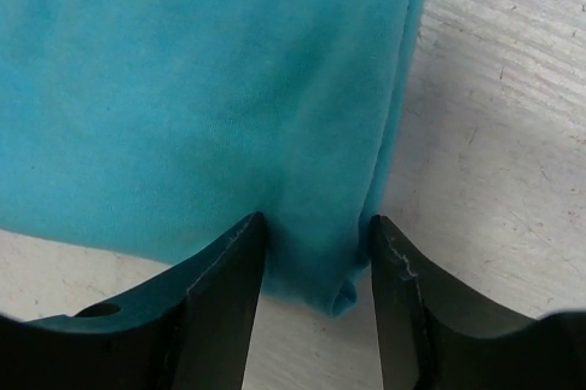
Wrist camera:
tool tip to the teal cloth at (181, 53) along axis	37 millimeters
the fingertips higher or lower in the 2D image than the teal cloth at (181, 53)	Lower
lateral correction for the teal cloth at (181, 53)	Left
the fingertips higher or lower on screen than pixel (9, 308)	Higher
